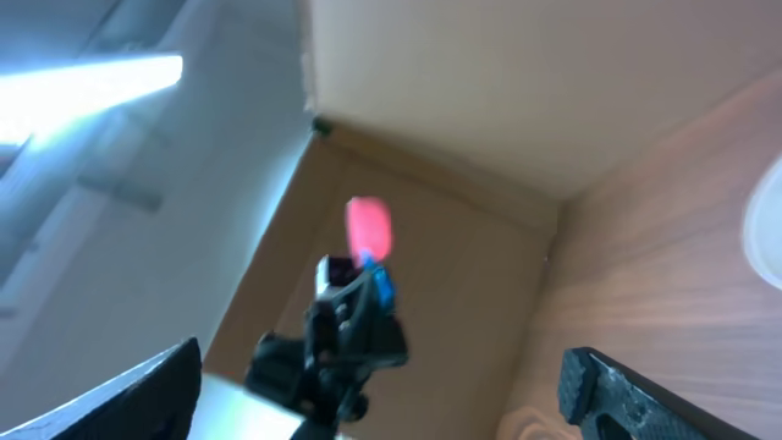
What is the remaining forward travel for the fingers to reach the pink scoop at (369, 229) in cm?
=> 28.2 cm
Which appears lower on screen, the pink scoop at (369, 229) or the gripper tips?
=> the gripper tips
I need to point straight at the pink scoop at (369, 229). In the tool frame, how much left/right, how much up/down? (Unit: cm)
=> left 1.9 cm, then down 10.1 cm
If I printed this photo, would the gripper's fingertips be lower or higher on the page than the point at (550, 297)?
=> lower
